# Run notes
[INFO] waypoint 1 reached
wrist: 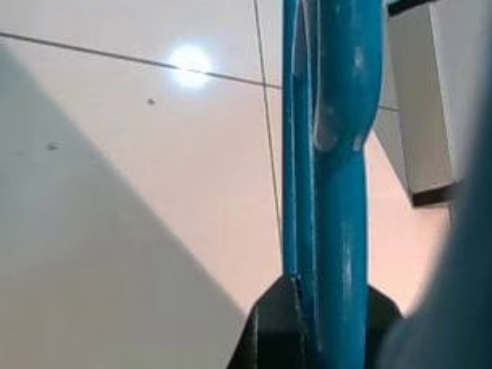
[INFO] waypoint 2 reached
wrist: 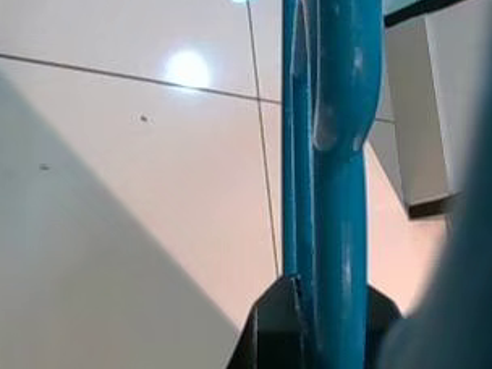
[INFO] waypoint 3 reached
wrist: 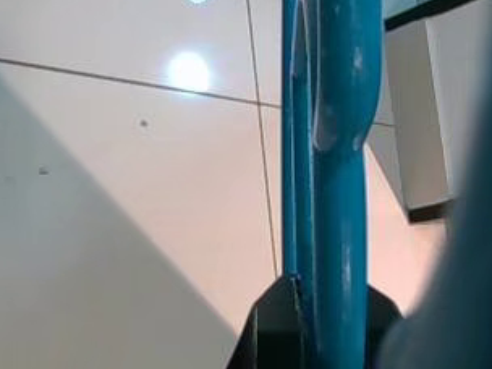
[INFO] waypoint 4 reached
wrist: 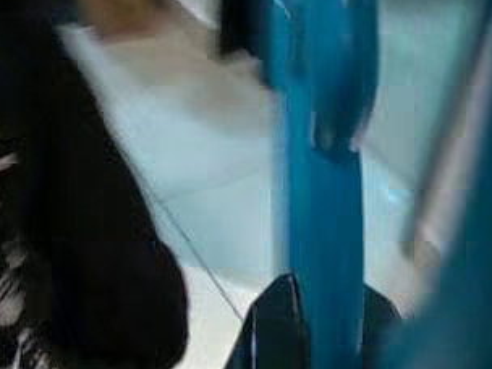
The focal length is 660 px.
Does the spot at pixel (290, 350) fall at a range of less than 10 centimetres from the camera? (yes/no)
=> Yes
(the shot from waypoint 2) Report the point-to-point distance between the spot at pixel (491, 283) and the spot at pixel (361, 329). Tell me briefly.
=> 1.5 centimetres
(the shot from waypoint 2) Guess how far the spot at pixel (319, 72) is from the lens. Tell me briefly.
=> 6.8 centimetres.
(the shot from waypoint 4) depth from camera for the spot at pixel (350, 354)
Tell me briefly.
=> Its depth is about 7.3 centimetres.
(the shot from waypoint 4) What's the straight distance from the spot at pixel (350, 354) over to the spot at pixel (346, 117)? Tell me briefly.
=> Straight line: 2.6 centimetres.
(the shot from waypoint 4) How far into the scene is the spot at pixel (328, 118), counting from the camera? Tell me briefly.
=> 6.8 centimetres.
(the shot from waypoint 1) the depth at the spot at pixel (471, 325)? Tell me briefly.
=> About 7.2 centimetres.
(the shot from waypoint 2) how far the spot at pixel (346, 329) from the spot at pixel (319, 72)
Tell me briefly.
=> Close to 2.8 centimetres.
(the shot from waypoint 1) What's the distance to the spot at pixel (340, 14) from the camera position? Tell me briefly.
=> I'd estimate 6.5 centimetres.
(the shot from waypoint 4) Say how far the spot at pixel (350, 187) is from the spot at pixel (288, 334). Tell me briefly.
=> I get 2.1 centimetres.
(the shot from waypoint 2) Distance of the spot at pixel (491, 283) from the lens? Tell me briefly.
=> Depth: 7.3 centimetres.
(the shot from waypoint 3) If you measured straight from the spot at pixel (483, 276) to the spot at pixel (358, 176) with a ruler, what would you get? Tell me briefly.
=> It's about 1.7 centimetres.
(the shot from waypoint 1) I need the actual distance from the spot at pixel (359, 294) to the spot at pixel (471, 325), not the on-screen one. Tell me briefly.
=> 1.2 centimetres
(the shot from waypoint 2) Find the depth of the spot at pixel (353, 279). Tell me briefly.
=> Close to 7.4 centimetres.
